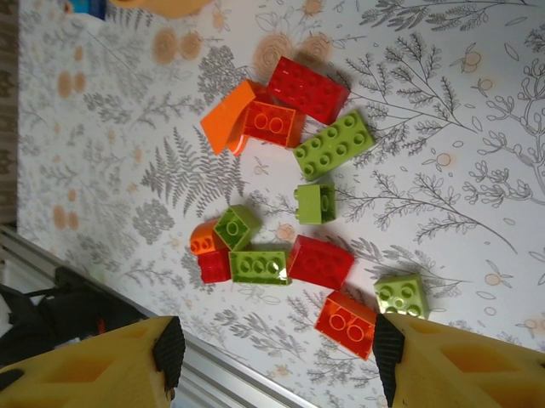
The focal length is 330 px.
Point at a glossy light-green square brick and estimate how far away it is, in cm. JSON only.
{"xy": [252, 267], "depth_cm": 31.8}
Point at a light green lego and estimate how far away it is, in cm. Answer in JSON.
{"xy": [347, 138], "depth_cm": 26.2}
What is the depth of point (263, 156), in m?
0.315
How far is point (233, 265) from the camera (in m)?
0.330
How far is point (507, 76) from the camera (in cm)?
21.4
